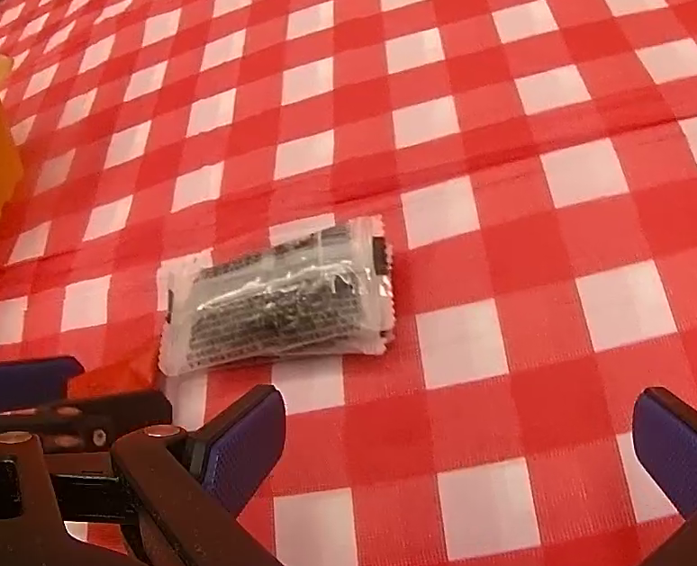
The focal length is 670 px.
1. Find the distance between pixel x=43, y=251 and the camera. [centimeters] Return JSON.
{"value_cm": 32.7}
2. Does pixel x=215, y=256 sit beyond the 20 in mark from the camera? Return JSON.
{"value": false}
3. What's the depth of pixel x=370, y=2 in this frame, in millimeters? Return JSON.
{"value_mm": 345}
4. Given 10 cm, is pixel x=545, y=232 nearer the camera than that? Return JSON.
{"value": false}
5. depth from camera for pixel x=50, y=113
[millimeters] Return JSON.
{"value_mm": 409}
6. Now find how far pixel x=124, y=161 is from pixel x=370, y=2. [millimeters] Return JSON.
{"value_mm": 158}
